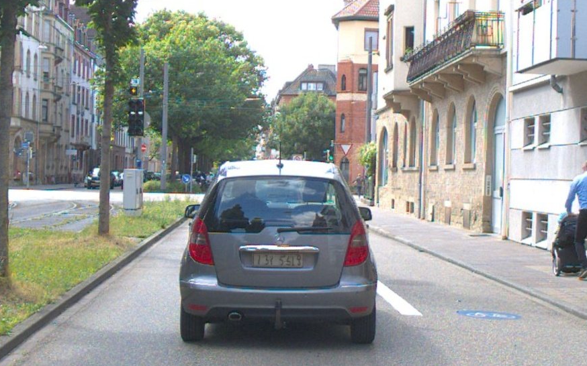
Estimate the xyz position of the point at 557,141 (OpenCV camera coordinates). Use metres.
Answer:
(5.53, -0.82, 22.72)

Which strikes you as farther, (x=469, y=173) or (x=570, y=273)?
(x=469, y=173)

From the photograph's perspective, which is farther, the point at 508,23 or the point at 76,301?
the point at 508,23

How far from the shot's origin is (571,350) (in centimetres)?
990

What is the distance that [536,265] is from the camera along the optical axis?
1909cm

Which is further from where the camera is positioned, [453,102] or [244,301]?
[453,102]

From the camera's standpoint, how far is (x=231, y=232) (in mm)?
9128

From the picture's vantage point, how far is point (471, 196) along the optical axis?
31.2 meters

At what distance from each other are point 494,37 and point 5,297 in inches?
736

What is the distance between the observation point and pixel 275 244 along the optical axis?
29.8ft

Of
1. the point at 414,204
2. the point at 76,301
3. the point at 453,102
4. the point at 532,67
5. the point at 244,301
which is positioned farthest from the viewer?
the point at 414,204

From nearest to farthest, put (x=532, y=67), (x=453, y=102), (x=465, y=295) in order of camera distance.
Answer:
(x=465, y=295)
(x=532, y=67)
(x=453, y=102)

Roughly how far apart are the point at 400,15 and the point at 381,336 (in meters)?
32.5

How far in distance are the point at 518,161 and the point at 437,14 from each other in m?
13.2

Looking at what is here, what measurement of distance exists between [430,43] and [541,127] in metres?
15.2

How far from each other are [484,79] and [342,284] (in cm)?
2146

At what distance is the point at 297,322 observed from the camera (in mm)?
9127

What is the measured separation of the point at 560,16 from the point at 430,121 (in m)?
19.5

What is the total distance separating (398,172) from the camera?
46.5 metres

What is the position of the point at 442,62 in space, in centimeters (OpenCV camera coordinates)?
(443, -342, 3207)

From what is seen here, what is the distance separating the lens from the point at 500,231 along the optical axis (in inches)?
1130

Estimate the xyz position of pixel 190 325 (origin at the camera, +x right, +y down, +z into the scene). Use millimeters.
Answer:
(-882, 1166, 9299)

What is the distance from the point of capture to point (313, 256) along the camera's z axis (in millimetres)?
9044
